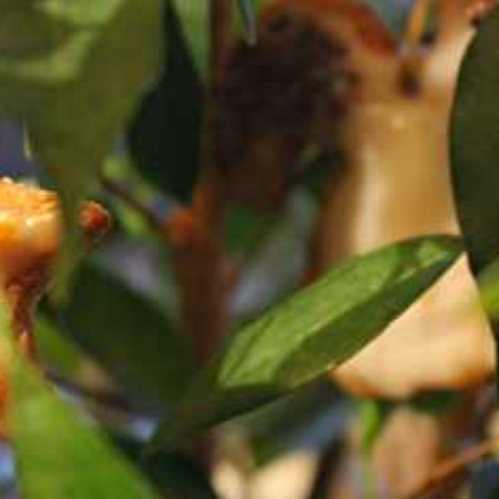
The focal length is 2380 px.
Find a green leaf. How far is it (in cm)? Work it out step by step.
Location: (311, 333)
Edges: (155, 436), (453, 237)
Apparent span = √((453 − 155)² + (436 − 237)²) = 358 px
Real span ≈ 5.8 cm
Distance from the camera = focal length × real span / apparent span = 2380 × 5.8 / 358 = 38.6 cm
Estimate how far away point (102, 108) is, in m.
0.308
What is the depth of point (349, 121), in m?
0.480
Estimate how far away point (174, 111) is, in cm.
46.1
